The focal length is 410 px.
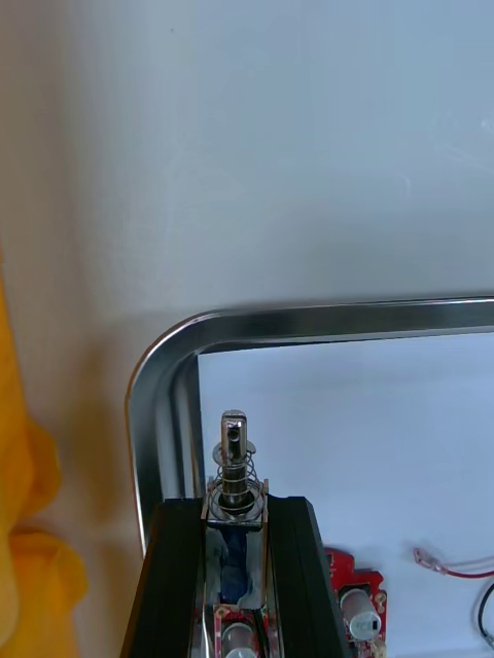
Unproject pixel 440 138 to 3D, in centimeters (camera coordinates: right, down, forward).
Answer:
(8.3, -7.4, 16.4)

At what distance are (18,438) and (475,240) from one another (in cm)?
21.8

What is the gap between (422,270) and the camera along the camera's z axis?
17.7 centimetres

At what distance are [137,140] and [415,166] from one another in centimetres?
11.2

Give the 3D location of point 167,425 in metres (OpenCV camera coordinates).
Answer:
(-0.029, 0.045, 0.169)

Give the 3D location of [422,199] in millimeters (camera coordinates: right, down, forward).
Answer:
(78, -50, 169)

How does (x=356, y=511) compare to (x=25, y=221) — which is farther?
(x=356, y=511)

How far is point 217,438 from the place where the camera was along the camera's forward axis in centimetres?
18.3

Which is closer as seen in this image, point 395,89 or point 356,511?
point 395,89

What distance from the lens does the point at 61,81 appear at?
0.472ft

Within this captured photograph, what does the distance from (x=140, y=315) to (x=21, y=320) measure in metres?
0.048

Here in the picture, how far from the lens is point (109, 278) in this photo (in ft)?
0.534

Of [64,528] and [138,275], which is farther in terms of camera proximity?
[64,528]

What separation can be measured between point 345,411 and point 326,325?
6.2cm

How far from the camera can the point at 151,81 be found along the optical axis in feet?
0.483

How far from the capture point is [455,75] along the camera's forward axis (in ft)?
0.520

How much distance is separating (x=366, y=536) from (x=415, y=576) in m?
0.043

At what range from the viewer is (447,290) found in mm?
181

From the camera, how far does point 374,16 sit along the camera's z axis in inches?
5.92

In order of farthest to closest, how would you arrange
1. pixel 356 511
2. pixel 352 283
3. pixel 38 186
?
pixel 356 511, pixel 352 283, pixel 38 186

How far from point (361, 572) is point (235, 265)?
0.573 ft

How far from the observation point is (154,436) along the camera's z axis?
151 mm

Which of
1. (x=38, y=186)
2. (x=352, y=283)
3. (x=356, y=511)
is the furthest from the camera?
(x=356, y=511)
